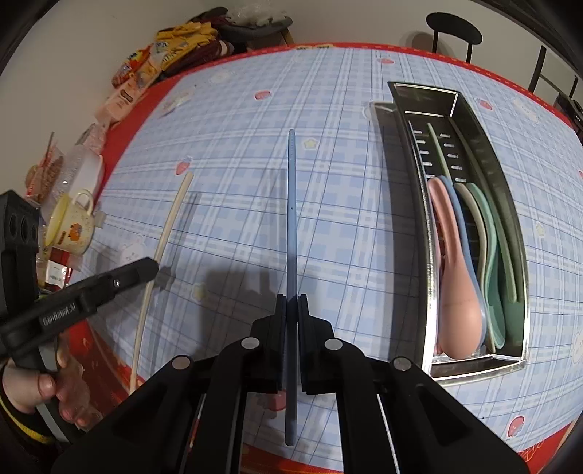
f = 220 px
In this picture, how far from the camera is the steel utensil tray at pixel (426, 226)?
Approximately 0.129 meters.

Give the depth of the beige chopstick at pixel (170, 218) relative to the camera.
Approximately 0.182 meters.

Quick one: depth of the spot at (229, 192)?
Approximately 0.229 meters.

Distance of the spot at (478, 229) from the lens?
Approximately 0.136 meters.

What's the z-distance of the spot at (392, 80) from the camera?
Approximately 0.241 meters.

